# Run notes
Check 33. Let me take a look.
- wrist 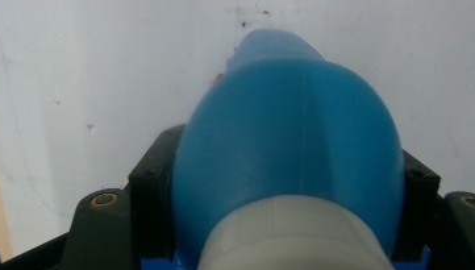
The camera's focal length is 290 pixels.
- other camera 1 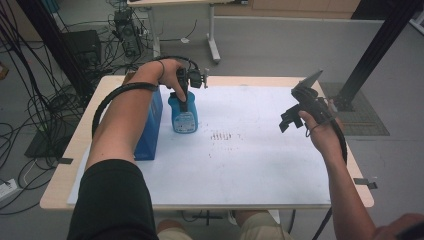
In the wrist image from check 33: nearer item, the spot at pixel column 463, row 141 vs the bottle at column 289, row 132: The bottle at column 289, row 132.
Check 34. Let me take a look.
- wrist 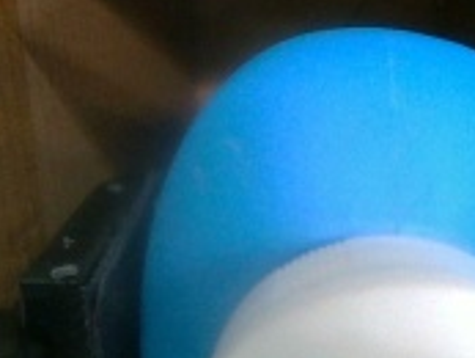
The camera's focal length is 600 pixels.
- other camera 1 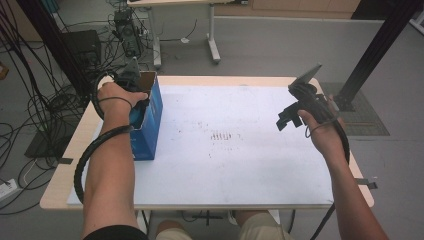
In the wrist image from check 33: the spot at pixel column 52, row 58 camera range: 21.1 centimeters.
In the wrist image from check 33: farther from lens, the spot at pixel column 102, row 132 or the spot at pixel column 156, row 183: The spot at pixel column 102, row 132.
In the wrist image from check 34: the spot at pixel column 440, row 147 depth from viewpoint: 7.1 centimeters.
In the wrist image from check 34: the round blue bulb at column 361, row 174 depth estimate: 7.0 centimeters.
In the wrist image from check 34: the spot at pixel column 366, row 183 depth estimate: 6.9 centimeters.
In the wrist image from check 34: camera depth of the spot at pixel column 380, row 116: 7.1 centimeters.
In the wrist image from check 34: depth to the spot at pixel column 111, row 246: 8.1 centimeters.
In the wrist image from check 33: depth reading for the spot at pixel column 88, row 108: 22.5 centimeters.
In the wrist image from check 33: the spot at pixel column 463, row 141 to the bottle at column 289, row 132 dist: 24.4 centimeters.
